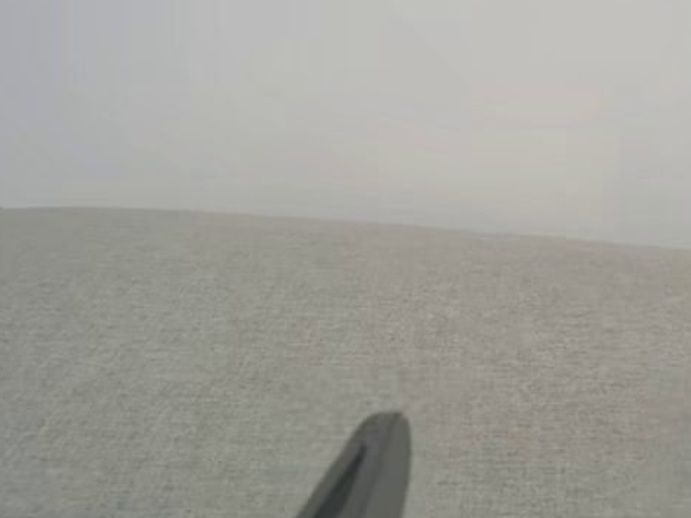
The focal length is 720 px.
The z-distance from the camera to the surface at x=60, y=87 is 643mm.
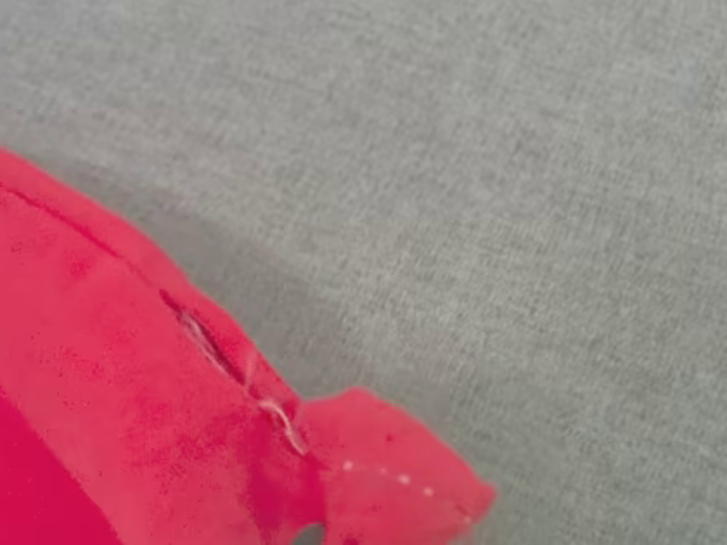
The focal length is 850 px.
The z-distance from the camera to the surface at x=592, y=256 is 206mm.
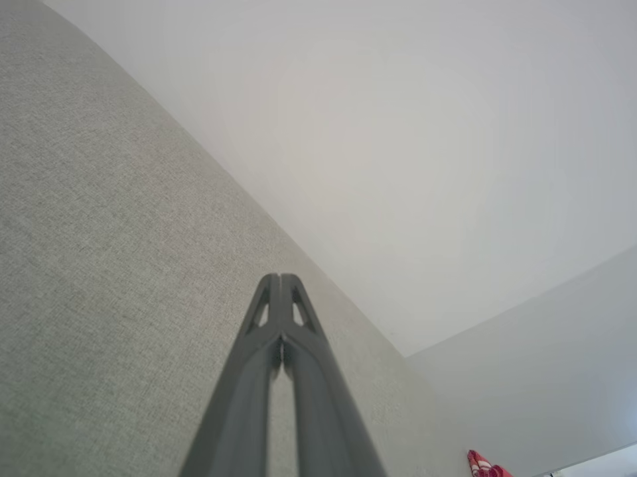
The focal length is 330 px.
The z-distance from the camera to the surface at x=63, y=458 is 127mm.
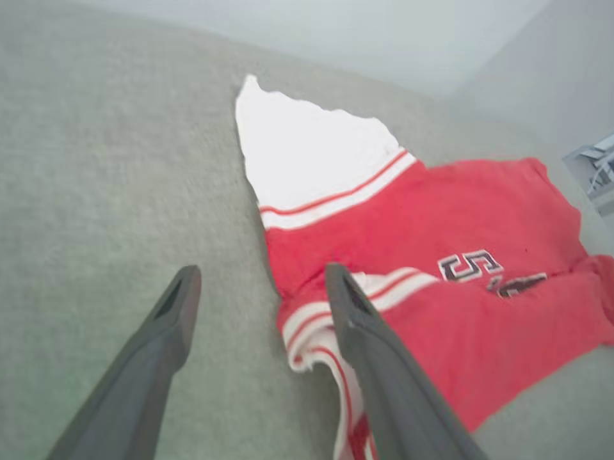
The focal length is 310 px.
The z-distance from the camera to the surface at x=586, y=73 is 833mm.
